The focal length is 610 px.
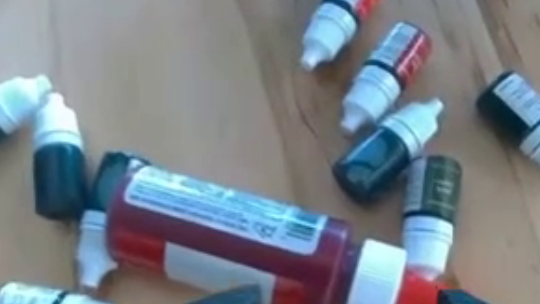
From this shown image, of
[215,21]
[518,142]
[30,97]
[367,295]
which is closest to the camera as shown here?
[367,295]

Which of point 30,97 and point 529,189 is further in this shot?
point 30,97

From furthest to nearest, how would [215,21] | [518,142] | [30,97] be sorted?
[215,21], [30,97], [518,142]

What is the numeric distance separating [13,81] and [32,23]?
0.132ft

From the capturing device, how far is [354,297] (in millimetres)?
184

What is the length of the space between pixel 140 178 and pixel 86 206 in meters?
0.032

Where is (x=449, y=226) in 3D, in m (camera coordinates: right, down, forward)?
(0.062, 0.026, 0.204)

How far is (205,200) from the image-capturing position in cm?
19.6

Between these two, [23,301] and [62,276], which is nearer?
[23,301]

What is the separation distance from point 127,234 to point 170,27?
0.342 feet

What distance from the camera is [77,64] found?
26.1 cm

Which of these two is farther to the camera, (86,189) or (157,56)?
(157,56)

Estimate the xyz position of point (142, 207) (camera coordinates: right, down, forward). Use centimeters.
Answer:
(-4.1, 1.8, 19.6)

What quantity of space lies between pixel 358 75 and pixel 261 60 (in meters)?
0.044

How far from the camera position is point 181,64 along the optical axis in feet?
0.844

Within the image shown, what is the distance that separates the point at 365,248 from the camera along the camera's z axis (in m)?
0.190

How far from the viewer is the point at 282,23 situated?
0.858ft

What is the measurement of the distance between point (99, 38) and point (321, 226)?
0.445ft

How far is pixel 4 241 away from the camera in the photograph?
0.757 feet

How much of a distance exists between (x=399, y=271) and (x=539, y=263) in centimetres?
6.1

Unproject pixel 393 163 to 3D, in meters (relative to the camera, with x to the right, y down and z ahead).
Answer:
(0.044, 0.004, 0.214)

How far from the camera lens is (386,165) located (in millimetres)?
213

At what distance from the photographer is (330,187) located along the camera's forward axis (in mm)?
229
